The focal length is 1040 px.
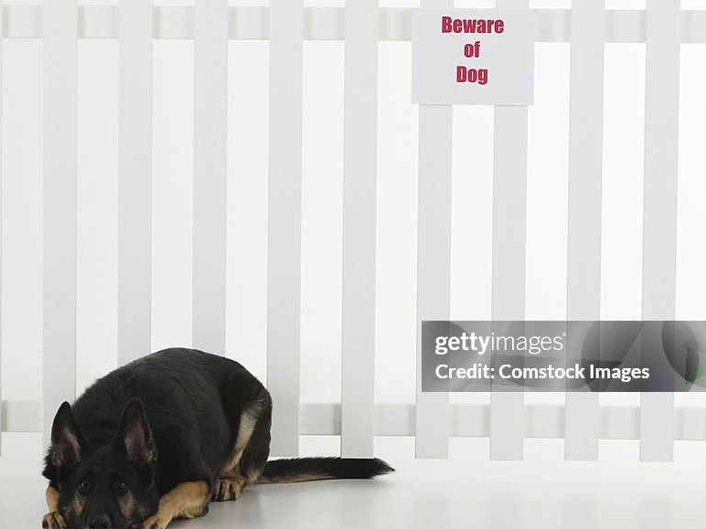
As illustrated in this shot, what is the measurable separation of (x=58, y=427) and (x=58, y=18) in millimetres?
1839

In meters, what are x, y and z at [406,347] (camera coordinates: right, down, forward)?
(0.30, 0.47, 5.90)

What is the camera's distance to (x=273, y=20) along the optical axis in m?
4.04

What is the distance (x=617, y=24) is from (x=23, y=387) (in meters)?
3.58

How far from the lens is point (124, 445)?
2973mm

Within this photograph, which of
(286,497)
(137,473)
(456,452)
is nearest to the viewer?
(137,473)

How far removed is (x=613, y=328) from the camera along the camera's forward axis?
4.14 m

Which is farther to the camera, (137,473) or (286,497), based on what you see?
(286,497)

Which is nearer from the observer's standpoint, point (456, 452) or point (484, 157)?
point (456, 452)

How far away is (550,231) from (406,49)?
137 centimetres

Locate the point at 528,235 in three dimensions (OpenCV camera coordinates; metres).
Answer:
(0.99, -0.17, 5.92)

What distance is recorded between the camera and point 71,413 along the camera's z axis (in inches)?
118

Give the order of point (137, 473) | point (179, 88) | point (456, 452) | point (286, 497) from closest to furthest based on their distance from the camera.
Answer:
point (137, 473), point (286, 497), point (456, 452), point (179, 88)

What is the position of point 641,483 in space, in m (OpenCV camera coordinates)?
(1.11, 0.84, 4.03)

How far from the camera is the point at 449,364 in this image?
412cm

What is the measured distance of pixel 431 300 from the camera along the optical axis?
13.3ft

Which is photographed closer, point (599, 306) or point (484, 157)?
point (599, 306)

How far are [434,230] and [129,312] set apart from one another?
1244mm

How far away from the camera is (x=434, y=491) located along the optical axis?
12.4ft

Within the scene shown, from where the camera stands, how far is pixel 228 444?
3.56 metres

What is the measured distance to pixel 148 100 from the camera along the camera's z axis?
407 cm

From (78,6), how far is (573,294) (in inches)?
88.9

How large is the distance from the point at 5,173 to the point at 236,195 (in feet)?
4.17
